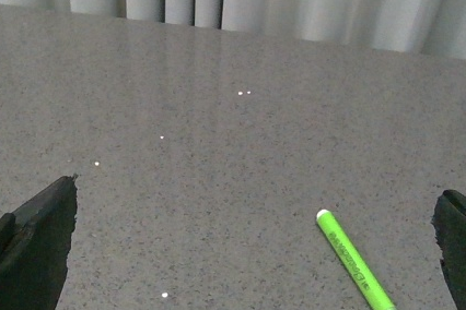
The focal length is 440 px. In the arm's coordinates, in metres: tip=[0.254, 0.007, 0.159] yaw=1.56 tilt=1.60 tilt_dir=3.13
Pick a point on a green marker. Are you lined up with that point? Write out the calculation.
Green marker: pixel (367, 281)
Spot straight below the gripper: below the image
Error right in the image ≈ 0.113 m
Error up in the image ≈ 0.140 m
Image right, in the arm's axes = (cos(yaw), sin(yaw)) = (cos(1.56), sin(1.56)) = (0.011, 1.000)
Image up, in the arm's axes = (-sin(yaw), cos(yaw)) = (-1.000, 0.011)
Move = error right × image right + error up × image up = 0.113 × (0.011, 1.000) + 0.140 × (-1.000, 0.011) = (-0.139, 0.115) m
New position = tip + move = (0.254, 0.007) + (-0.139, 0.115) = (0.115, 0.122) m
Distance to move = √((-0.139)² + 0.115²) = 0.180 m
Lined up (within 0.02 m)? 0.180 ≥ 0.02, so no
